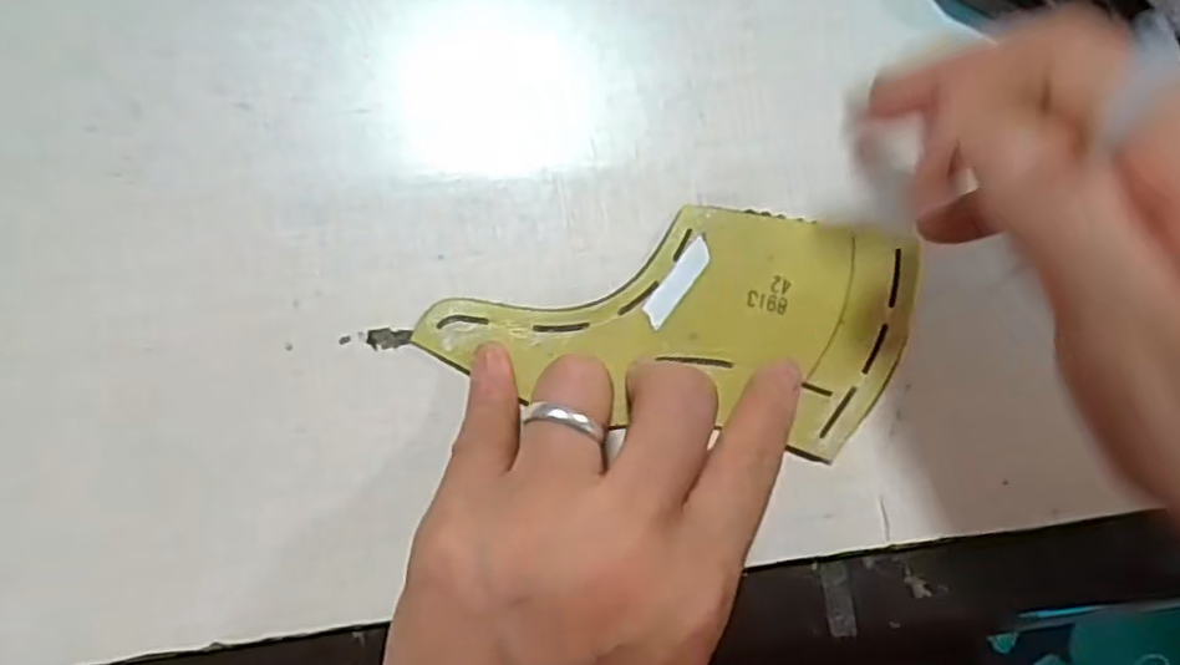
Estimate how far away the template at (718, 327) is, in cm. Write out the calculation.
Endpoints: (422, 314), (885, 391)
Real span ≈ 14.8 cm
Span in pixels = √((885 - 422)² + (391 - 314)²) = 469 px
Focal length ≈ 810 px
Depth = focal length × real span / span in pixels = 810 × 14.8 / 469 = 25.6 cm
